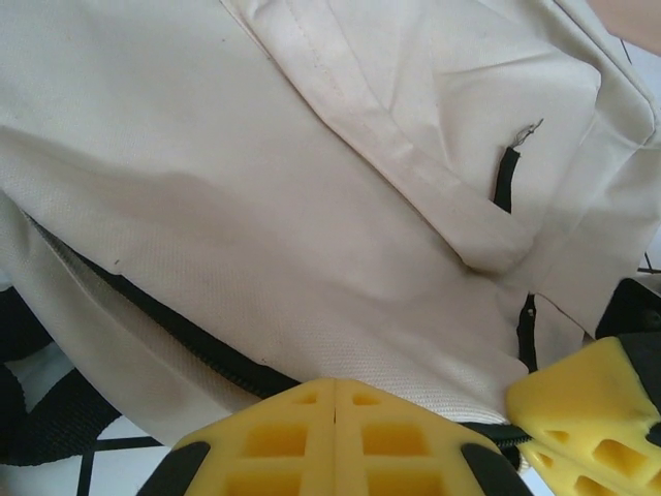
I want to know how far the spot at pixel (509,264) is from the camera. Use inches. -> Approximately 9.9 in
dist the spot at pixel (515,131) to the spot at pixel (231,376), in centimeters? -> Approximately 27.4 cm
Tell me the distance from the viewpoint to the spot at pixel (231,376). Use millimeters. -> Approximately 130 mm
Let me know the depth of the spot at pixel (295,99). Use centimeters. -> Approximately 24.3 cm
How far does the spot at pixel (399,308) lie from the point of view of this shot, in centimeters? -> Approximately 21.3 cm
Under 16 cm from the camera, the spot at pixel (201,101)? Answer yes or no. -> No
